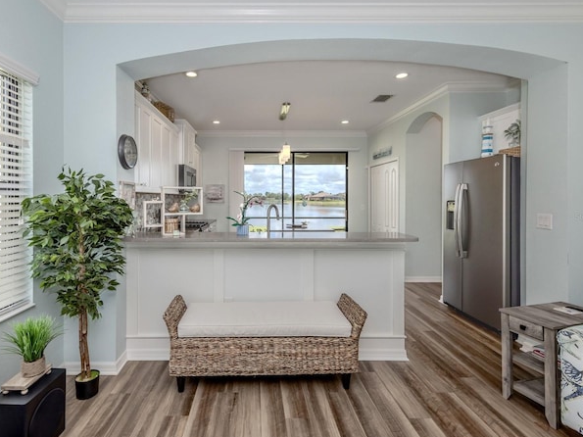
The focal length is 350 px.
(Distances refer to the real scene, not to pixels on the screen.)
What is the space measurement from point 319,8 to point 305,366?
260 cm

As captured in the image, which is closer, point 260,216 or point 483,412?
point 483,412

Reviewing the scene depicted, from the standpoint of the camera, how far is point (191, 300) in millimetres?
2974

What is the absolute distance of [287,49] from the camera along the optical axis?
110 inches

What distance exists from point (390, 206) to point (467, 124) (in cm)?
203

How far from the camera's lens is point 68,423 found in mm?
2113

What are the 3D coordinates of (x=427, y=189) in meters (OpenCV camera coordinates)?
(2.14, -0.45, 5.41)

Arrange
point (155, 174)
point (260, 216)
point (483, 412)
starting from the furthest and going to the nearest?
1. point (260, 216)
2. point (155, 174)
3. point (483, 412)

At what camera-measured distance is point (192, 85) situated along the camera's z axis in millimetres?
4119

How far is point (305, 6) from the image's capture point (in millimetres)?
2571

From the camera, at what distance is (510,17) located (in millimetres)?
2616

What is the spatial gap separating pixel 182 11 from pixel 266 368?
8.78ft

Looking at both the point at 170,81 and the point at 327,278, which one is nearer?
the point at 327,278

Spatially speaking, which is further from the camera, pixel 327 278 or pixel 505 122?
pixel 505 122

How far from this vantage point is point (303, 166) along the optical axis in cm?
723

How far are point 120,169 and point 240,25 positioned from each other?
1453mm

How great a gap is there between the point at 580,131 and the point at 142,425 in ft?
12.2

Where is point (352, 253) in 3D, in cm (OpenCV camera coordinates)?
(52, 29, 294)

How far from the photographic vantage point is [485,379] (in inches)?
102

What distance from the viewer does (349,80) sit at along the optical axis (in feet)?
13.1

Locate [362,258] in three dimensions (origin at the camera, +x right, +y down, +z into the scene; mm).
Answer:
(603, 338, 2955)

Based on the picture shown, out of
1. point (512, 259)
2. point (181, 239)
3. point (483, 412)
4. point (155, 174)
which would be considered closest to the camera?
point (483, 412)

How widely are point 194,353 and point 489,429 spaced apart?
1880mm
